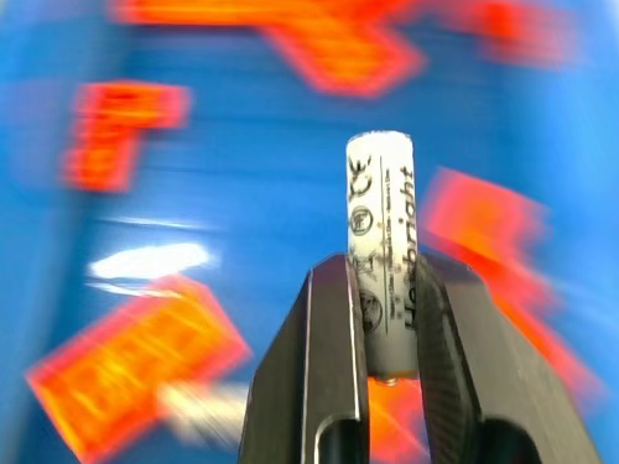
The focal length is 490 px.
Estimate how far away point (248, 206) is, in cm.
19.4
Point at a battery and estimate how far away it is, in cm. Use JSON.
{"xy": [379, 233], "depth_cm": 9.4}
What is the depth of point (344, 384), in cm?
6.1
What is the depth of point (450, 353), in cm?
6.6
